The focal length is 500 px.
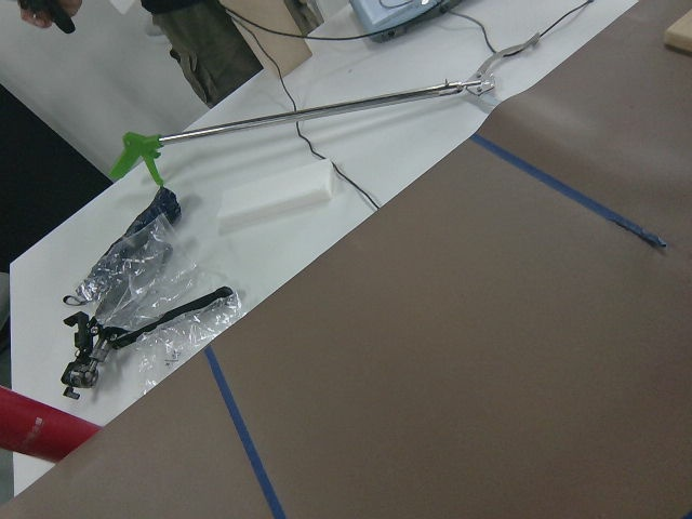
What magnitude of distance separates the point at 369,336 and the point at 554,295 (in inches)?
6.88

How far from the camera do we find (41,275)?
3.381 ft

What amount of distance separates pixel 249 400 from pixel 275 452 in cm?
6.6

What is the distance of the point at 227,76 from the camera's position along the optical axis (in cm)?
136.7

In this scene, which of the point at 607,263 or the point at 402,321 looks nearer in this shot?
the point at 607,263

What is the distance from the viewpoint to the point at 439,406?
1.412 feet

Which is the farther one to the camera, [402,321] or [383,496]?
[402,321]

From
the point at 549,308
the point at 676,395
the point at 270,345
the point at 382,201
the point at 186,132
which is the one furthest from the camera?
the point at 186,132

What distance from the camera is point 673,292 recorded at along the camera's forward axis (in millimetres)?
400

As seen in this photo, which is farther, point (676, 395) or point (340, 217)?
point (340, 217)

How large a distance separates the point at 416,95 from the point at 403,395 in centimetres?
52.2

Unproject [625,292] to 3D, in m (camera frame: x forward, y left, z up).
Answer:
(0.416, -0.231, -0.025)

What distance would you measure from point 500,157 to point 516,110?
0.222 feet

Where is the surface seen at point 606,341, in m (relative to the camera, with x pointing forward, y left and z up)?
(0.402, -0.207, -0.063)

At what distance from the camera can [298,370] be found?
51.0 centimetres

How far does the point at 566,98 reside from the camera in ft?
1.833

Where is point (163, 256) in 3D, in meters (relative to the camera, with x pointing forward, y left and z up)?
(0.841, 0.306, 0.009)

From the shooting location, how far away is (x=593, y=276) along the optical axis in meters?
0.435

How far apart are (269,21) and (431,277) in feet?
2.380

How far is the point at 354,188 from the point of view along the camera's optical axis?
77.8cm

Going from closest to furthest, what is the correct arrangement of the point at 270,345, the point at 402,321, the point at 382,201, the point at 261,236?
1. the point at 402,321
2. the point at 270,345
3. the point at 382,201
4. the point at 261,236

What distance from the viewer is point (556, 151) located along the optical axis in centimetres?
52.5

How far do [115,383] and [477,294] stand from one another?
1.835 feet
